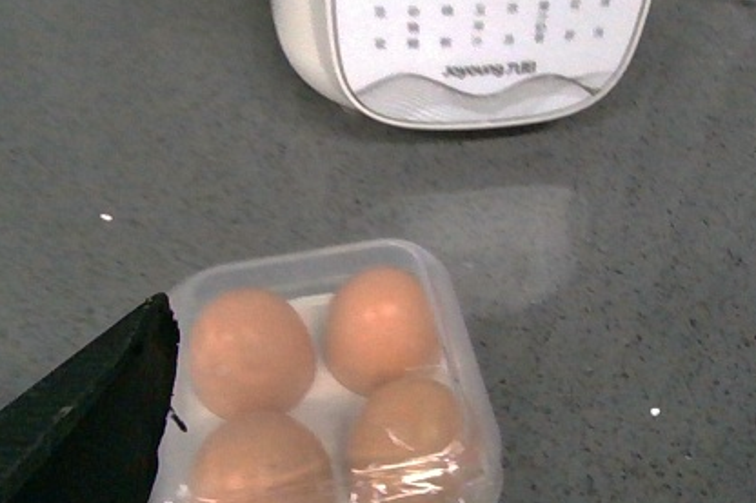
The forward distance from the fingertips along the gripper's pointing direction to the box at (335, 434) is 7 centimetres.
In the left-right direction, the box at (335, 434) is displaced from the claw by 3 centimetres to the left.
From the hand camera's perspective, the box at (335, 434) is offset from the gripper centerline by 11 centimetres down.
